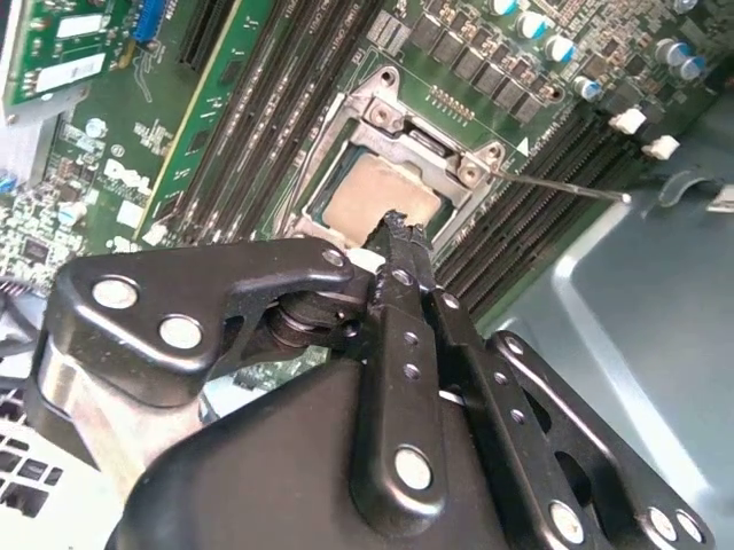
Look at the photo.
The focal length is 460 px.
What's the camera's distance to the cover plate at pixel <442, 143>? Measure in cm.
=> Approximately 19.2 cm.
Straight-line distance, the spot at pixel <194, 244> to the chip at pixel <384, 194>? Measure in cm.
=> approx 9.2 cm
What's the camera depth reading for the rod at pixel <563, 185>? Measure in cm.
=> 20.1 cm or so.
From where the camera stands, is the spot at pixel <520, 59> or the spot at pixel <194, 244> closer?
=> That's the spot at pixel <520, 59>.
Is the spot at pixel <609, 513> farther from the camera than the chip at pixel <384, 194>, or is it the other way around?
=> the chip at pixel <384, 194>
